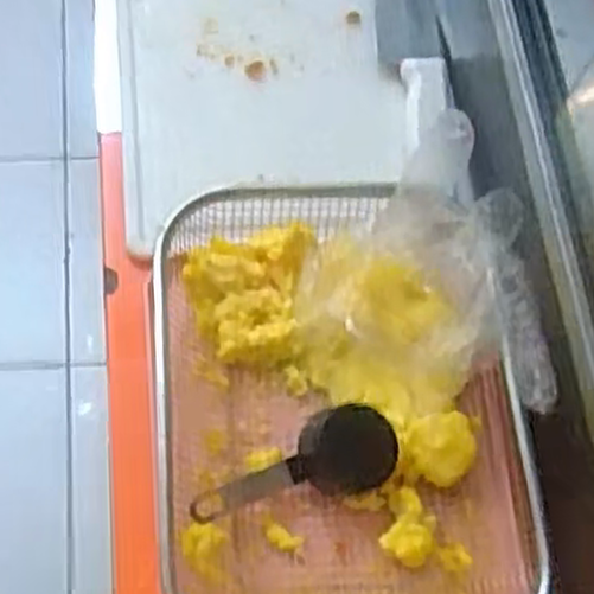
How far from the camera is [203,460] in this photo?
0.592 metres

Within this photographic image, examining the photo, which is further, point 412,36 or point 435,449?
point 412,36

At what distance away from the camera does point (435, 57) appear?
2.385ft

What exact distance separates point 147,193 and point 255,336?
0.703ft

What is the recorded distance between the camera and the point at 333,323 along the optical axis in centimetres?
58.7

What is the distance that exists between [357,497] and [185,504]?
0.358ft

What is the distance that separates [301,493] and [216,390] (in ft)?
0.284

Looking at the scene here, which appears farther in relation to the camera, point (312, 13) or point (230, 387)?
point (312, 13)

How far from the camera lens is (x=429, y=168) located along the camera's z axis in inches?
24.23

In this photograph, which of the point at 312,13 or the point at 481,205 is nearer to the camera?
the point at 481,205

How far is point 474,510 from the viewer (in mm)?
582

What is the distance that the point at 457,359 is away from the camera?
571 millimetres

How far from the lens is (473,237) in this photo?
580 mm

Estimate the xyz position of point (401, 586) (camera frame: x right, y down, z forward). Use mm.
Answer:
(62, 172, 567)

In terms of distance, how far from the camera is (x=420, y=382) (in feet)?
1.922

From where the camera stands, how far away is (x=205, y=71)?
0.723 m

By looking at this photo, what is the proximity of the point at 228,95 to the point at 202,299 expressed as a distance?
0.662ft

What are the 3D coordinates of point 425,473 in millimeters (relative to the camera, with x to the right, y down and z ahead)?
(78, 109, 591)

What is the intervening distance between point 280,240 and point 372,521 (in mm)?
187

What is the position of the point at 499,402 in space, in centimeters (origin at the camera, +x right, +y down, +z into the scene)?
(12.1, 6.4, 58.3)

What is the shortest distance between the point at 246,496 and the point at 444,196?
0.738 feet
